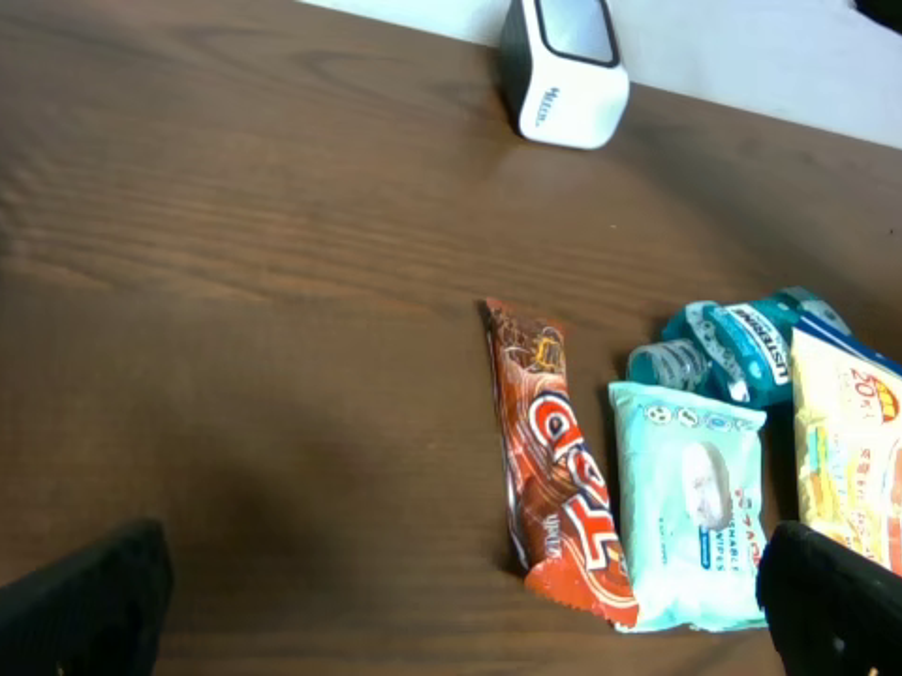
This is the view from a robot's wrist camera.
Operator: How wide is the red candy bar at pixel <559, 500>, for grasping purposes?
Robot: Somewhere near 4.0 cm.
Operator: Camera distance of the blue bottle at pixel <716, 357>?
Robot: Estimated at 34.3 cm.
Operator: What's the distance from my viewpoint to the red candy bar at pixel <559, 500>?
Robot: The camera is 26.8 cm from the red candy bar at pixel <559, 500>.
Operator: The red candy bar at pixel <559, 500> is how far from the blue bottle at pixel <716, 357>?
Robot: 14.0 cm
